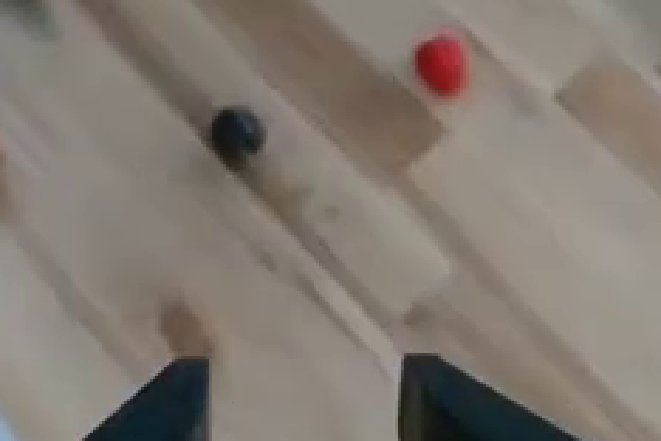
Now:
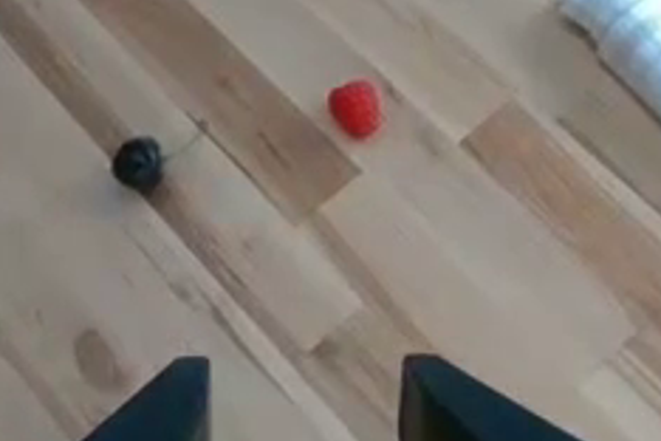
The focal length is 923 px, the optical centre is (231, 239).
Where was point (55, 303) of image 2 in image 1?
[138, 275]
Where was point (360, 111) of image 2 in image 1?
[446, 67]
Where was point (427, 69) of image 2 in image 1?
[517, 20]
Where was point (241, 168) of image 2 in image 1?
[324, 130]
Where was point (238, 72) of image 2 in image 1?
[318, 30]
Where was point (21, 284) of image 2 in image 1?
[104, 256]
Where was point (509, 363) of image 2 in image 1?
[613, 327]
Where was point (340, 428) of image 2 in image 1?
hidden
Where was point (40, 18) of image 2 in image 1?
out of view
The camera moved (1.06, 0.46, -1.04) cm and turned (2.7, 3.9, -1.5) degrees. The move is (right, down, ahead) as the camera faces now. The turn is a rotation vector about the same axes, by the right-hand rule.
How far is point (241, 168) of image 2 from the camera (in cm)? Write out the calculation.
Same point in image 1: (324, 130)
Lens distortion: small
Corrected for the turn = (324, 130) rotated by (-2.7, -3.9, 1.5) degrees = (263, 176)
Parallax in x = 263 - 241 = 22 px
Pixels from centre = 263 - 231 = 32 px
Depth = (focal length · move right - pixels from centre · move ahead) / parallax = (923 · 1.06 - 32 · (-1.04)) / 22 = (978.38 - (-33.28)) / 22 = 1011.66 / 22 = 46.0 cm
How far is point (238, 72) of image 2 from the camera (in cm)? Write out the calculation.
Same point in image 1: (318, 30)
Lens distortion: small
Corrected for the turn = (318, 30) rotated by (-2.7, -3.9, 1.5) degrees = (259, 78)
Parallax in x = 259 - 238 = 21 px
Pixels from centre = 259 - 231 = 28 px
Depth = (focal length · move right - pixels from centre · move ahead) / parallax = (923 · 1.06 - 28 · (-1.04)) / 21 = (978.38 - (-29.12)) / 21 = 1007.5 / 21 = 48.0 cm
